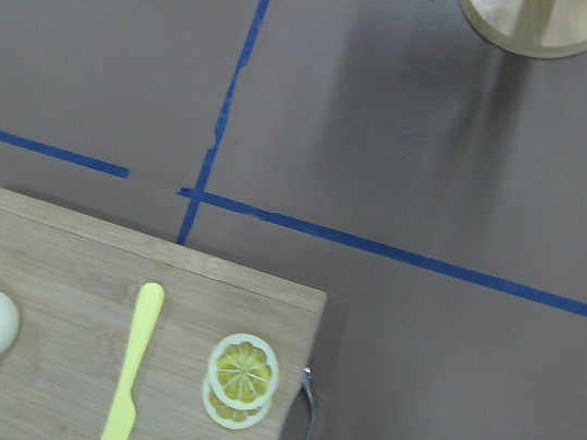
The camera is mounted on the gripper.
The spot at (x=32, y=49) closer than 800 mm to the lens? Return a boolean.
True
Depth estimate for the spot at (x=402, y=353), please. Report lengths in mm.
About 419 mm from the camera.
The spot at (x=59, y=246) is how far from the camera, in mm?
Approximately 456 mm.
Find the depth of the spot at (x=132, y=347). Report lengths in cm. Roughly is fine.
Maybe 43 cm.
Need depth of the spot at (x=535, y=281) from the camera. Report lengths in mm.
Approximately 414 mm.
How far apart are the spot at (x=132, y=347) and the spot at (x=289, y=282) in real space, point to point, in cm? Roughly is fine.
14 cm
